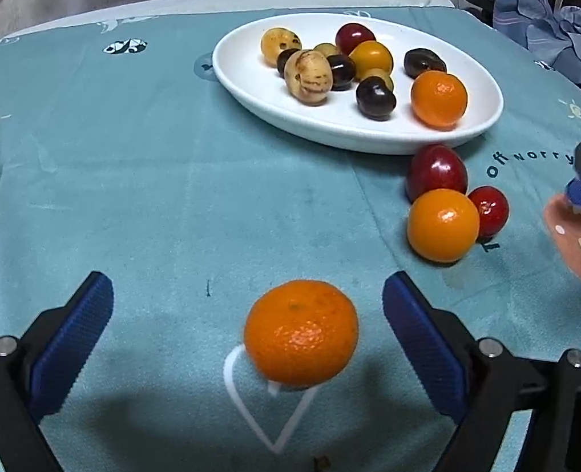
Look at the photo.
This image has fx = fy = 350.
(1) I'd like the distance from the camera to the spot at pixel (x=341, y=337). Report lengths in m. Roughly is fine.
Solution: 0.12 m
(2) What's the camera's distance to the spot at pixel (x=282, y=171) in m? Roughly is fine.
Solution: 0.22 m
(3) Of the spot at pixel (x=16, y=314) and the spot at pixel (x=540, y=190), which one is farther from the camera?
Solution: The spot at pixel (x=540, y=190)
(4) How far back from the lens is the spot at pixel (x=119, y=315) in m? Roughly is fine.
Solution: 0.15 m
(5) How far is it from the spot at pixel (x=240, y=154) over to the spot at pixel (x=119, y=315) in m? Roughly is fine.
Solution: 0.13 m
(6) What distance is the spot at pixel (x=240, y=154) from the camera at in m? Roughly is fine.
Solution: 0.22 m
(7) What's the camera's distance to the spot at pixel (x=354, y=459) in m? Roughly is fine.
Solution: 0.12 m
